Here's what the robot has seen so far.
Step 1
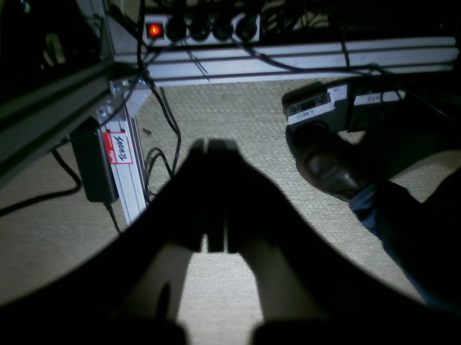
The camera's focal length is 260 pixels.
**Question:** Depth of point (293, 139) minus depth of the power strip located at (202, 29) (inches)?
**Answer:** Behind the power strip located at (202, 29), at a greater camera distance, sits point (293, 139), by 5.2 inches.

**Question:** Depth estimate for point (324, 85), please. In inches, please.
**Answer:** The distance between the camera and point (324, 85) comes out to 23.7 inches.

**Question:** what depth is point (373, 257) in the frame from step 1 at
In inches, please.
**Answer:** Measured from the camera, point (373, 257) in the frame from step 1 is 36.5 inches away.

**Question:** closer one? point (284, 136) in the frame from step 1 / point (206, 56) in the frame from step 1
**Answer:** Between point (284, 136) in the frame from step 1 and point (206, 56) in the frame from step 1, the lens is nearest to point (206, 56) in the frame from step 1.

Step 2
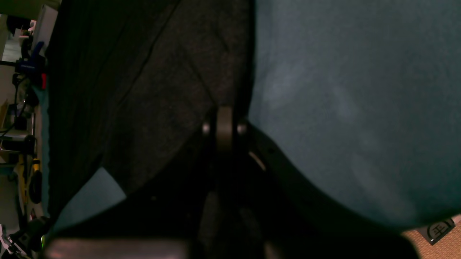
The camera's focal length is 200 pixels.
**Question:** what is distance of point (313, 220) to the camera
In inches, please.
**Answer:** From where the picture was taken, point (313, 220) is about 2.0 inches away.

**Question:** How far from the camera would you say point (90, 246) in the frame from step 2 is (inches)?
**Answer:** The distance from the camera to point (90, 246) in the frame from step 2 is 1.5 inches.

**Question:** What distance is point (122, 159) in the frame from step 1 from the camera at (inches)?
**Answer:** The z-distance from the camera to point (122, 159) in the frame from step 1 is 25.2 inches.

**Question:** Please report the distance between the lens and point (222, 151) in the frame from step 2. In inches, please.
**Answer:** Looking through the camera, point (222, 151) in the frame from step 2 is about 3.7 inches away.

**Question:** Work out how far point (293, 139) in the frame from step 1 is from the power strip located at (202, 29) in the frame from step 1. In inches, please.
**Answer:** Point (293, 139) in the frame from step 1 and the power strip located at (202, 29) in the frame from step 1 sit about 12.5 inches from each other.

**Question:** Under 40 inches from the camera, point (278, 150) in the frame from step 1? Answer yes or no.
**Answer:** yes

